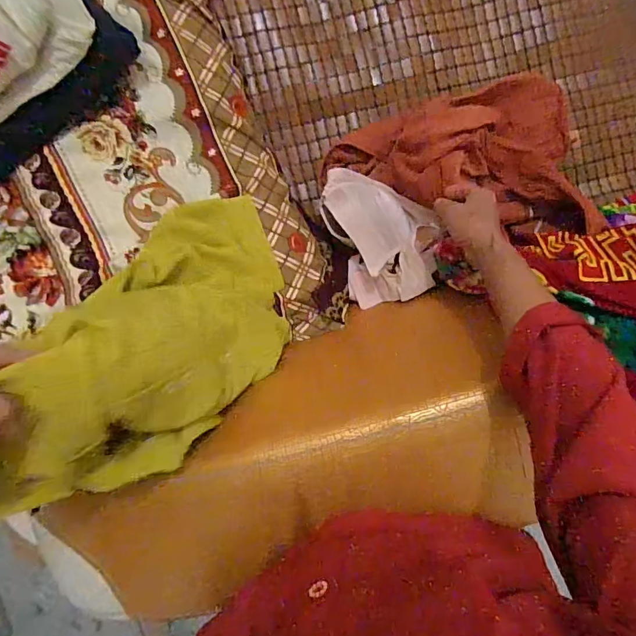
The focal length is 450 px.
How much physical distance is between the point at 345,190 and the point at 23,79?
0.361 metres

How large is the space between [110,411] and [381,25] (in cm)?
64.0

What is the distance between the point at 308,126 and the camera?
26.48 inches

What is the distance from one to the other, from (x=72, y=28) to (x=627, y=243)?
675mm

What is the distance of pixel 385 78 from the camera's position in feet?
2.162

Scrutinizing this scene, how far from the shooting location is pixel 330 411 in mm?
519

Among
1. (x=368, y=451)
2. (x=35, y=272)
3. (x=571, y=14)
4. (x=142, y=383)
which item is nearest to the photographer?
(x=142, y=383)

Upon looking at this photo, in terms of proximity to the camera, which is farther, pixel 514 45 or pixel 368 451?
pixel 514 45

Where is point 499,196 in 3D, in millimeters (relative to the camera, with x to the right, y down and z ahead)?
(271, -181, 634)

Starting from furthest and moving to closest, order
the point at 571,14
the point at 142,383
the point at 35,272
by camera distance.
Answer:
1. the point at 571,14
2. the point at 35,272
3. the point at 142,383

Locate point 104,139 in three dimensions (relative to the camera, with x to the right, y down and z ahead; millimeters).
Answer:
(-247, -210, 541)

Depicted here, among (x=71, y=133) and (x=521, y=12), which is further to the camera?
(x=521, y=12)

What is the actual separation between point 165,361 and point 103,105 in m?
0.330

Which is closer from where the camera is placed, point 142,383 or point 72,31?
point 142,383

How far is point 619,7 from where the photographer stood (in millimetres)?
629

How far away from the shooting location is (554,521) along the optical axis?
0.955ft

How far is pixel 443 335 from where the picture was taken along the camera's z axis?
55.2cm

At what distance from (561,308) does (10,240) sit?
560 millimetres

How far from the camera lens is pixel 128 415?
0.396m

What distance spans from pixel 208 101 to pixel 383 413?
43.6 cm

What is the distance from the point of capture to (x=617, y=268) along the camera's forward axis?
519mm

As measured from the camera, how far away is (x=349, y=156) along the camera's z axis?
0.646 meters

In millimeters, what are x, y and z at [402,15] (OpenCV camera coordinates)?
(128, -463, 644)
